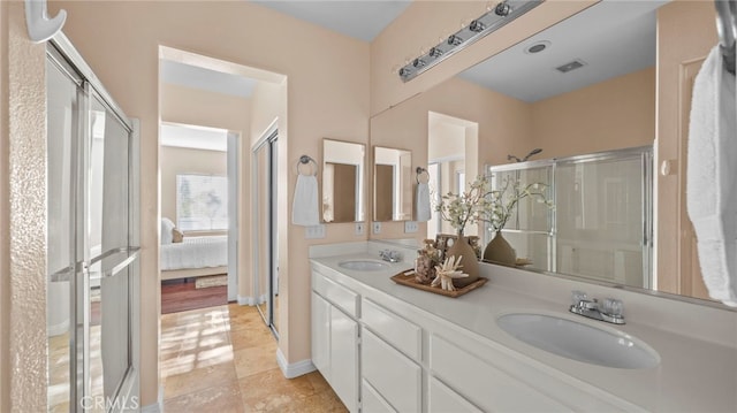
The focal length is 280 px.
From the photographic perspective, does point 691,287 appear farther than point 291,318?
No

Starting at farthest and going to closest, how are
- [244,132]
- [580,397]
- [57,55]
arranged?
[244,132] > [57,55] > [580,397]

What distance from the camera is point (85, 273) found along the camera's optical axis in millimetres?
996

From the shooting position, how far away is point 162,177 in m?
5.45

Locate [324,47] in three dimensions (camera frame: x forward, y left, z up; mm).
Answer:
(2246, 357, 1278)

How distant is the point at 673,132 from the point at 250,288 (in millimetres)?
3876

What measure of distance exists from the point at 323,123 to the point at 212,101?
193cm

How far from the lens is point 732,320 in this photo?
2.65 feet

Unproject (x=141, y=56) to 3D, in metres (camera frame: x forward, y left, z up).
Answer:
(1.67, 1.36, 0.89)

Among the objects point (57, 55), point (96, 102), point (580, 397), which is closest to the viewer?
point (580, 397)

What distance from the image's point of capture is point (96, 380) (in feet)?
3.64

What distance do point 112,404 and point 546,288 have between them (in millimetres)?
2036

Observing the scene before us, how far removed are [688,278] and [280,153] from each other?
2279 mm

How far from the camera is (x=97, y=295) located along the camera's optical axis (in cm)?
115

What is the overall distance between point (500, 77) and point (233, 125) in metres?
3.12

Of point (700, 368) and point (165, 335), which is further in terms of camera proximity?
point (165, 335)

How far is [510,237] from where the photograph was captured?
1.41 m

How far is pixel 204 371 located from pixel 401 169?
2.18 meters

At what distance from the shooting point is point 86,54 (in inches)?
60.8

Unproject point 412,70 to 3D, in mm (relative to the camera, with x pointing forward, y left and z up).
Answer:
(1856, -295, 903)

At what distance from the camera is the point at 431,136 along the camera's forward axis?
6.14 feet

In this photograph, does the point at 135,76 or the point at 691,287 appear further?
the point at 135,76

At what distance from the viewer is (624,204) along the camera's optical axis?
1038 mm
